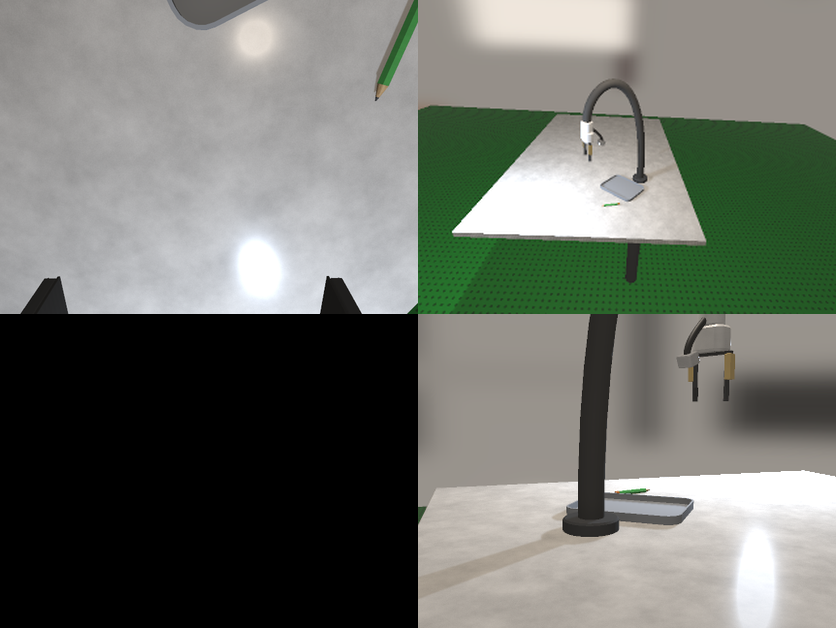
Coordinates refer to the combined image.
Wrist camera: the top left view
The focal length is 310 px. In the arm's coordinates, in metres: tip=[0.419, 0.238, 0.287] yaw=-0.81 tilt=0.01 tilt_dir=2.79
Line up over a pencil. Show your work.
Pencil: at (397, 50)
Where the gripper would land: (206, 115)
Error right in the picture ~ 0.154 m
Error up in the picture ~ 0.057 m
Picture right, in the arm's axes = (cos(yaw), sin(yaw)) = (cos(-0.81), sin(-0.81)) = (0.689, -0.724)
Picture up, in the arm's axes = (-sin(yaw), cos(yaw)) = (0.724, 0.689)
Move = error right * picture right + error up * picture up = 0.154 * (0.689, -0.724) + 0.057 * (0.724, 0.689) = (0.147, -0.072) m
Goal = tip + move = (0.419, 0.238) + (0.147, -0.072) = (0.566, 0.166) m
Length of the move = sqrt(0.147**2 + (-0.072)**2) = 0.164 m
Already lined up (within 0.02 m)? 0.164 >= 0.02, so no
